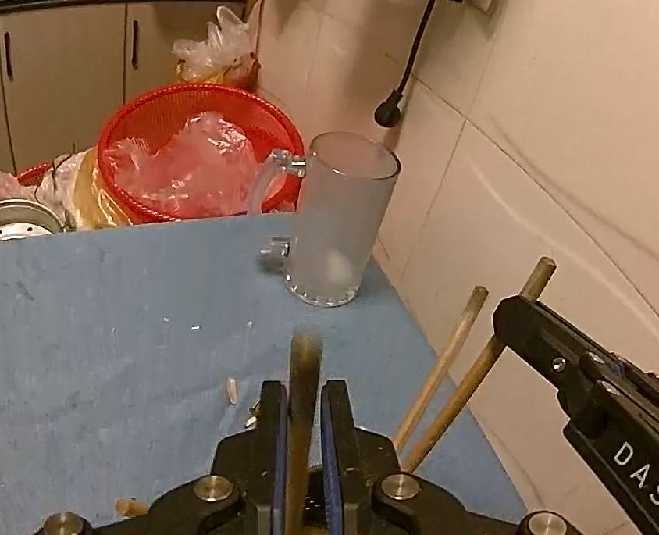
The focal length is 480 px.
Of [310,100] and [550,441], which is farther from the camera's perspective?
[310,100]

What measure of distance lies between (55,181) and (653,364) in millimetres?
892

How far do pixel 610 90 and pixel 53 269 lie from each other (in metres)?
0.55

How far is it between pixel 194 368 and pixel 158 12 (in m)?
1.12

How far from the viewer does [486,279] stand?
21.09 inches

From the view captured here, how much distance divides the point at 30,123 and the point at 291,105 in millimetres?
813

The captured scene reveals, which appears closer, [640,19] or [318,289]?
[640,19]

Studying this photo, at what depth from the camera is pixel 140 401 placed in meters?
0.34

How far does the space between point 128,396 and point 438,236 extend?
0.42 meters

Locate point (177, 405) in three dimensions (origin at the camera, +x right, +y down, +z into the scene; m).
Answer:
(-0.118, 0.108, 0.351)

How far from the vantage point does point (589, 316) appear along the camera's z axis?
406mm

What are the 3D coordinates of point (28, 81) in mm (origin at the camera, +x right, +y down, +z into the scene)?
(-835, -528, 1077)

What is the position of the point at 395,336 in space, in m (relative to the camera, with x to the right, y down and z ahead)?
(0.065, 0.067, 0.462)

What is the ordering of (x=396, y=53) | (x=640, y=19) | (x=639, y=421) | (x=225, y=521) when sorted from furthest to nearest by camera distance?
(x=396, y=53), (x=640, y=19), (x=639, y=421), (x=225, y=521)

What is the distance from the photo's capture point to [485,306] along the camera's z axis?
539 millimetres

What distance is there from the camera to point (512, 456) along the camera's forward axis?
502mm

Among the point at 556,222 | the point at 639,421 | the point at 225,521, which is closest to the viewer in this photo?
the point at 225,521

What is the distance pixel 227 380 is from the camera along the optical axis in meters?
0.38

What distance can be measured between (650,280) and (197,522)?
15.97 inches

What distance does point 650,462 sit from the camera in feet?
0.28

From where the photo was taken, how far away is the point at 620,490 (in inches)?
3.58

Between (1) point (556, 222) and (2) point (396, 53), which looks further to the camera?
(2) point (396, 53)

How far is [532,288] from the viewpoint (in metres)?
0.18
